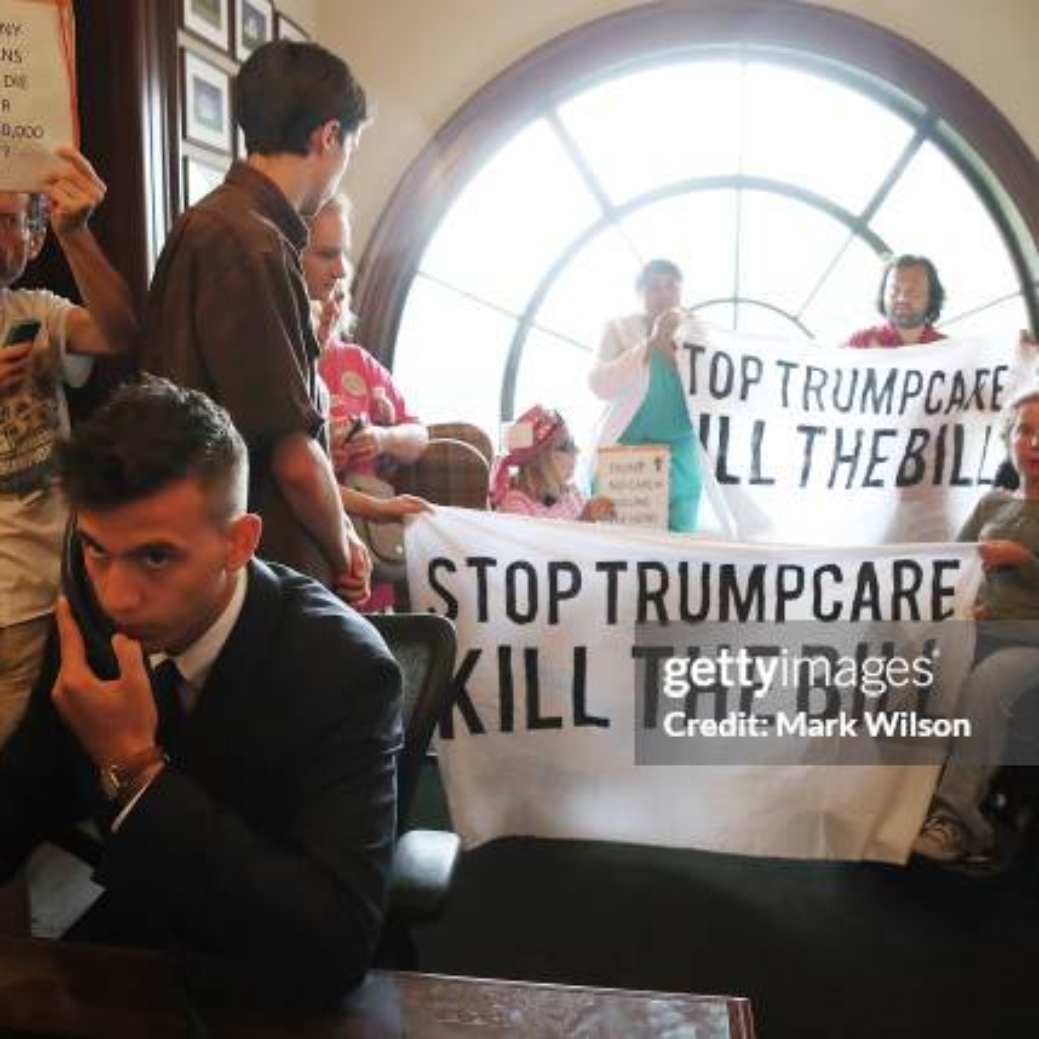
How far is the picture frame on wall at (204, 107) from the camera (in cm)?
277.5
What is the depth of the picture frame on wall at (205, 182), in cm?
275.8
